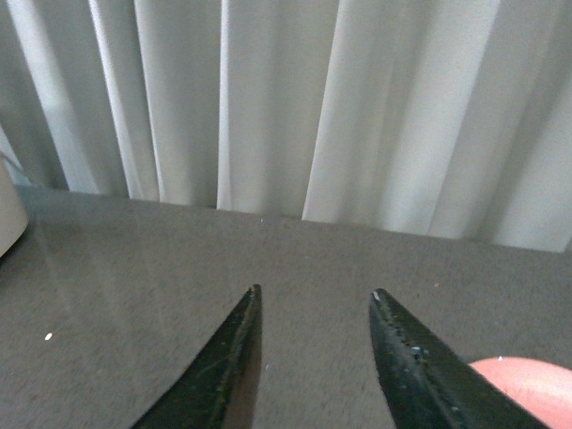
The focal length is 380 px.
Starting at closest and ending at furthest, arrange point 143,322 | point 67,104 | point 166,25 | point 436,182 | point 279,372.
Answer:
point 279,372, point 143,322, point 166,25, point 436,182, point 67,104

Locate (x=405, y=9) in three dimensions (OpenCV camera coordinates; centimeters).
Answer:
(14.5, -24.9, 46.0)

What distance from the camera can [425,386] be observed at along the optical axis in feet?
0.221

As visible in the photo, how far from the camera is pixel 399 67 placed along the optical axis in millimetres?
502

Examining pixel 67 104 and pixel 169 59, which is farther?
pixel 67 104

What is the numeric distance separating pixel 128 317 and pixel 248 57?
37.2 centimetres

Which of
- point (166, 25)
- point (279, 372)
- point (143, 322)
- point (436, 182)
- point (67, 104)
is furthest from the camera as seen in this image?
point (67, 104)

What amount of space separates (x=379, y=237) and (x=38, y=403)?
0.498m

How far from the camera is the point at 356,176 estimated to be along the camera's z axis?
1.977 ft

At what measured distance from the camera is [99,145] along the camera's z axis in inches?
25.91

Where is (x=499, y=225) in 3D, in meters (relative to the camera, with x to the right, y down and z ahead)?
(0.341, 0.018, 0.601)

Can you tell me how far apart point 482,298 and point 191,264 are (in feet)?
1.316

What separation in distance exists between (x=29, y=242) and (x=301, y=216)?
1.452ft

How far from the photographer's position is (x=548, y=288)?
515mm

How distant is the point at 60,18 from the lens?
1.772ft

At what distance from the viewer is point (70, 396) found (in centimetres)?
35.8

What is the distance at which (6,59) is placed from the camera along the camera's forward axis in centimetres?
60.9

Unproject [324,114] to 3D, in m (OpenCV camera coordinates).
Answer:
(0.054, -0.139, 0.529)

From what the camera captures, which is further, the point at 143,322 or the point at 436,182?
the point at 436,182

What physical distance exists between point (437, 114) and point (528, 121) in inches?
4.97

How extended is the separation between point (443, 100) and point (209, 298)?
40.1 centimetres

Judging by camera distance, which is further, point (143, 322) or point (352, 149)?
point (352, 149)

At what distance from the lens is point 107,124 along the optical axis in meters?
0.647
